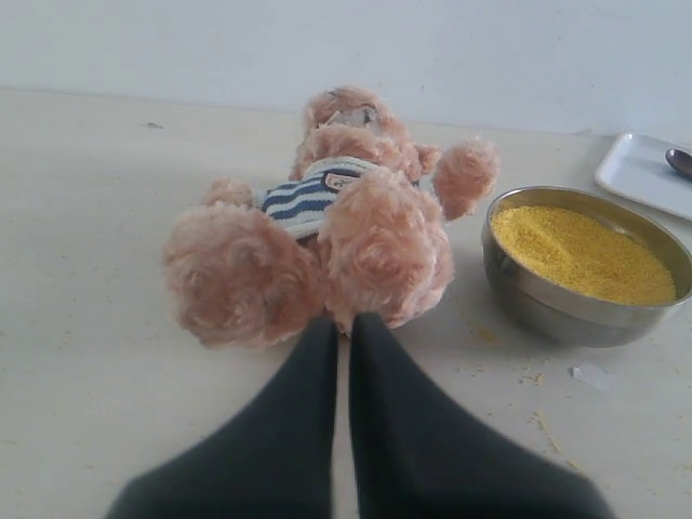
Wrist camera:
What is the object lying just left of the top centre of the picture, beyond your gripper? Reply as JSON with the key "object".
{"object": "stuffed toy animal"}
what depth is the bowl at (584, 309) at
[inches] Number only.
12.9
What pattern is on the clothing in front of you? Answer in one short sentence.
It has dark blue and white stripes.
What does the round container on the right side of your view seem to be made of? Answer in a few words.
Shiny metal, probably stainless steel
